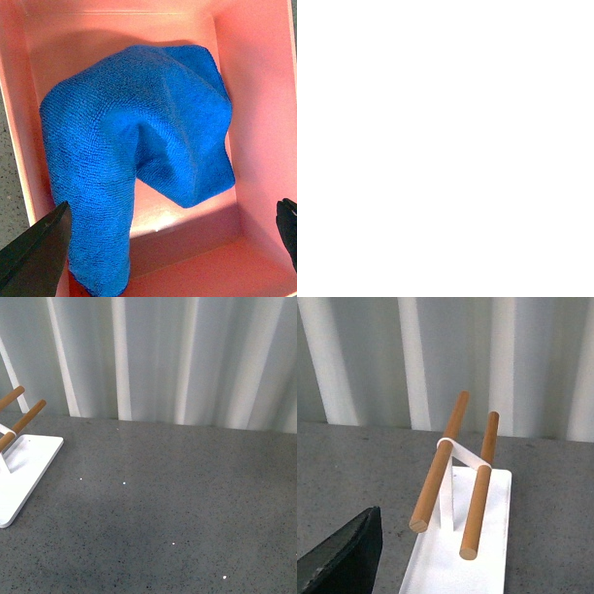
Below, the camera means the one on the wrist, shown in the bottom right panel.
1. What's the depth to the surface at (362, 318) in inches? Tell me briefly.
It's roughly 25 inches from the lens.
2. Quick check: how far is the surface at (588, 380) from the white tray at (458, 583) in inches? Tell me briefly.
Roughly 15 inches in a straight line.
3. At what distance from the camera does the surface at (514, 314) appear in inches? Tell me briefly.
That's 22 inches.
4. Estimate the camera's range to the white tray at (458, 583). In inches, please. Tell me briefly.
Somewhere near 17 inches.
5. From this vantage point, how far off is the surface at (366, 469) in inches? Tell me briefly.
24 inches.
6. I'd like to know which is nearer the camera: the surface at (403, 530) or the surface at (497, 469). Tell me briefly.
The surface at (403, 530) is in front.
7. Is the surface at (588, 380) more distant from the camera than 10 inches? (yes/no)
Yes.
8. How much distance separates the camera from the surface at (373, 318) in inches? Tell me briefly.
26 inches from the camera.
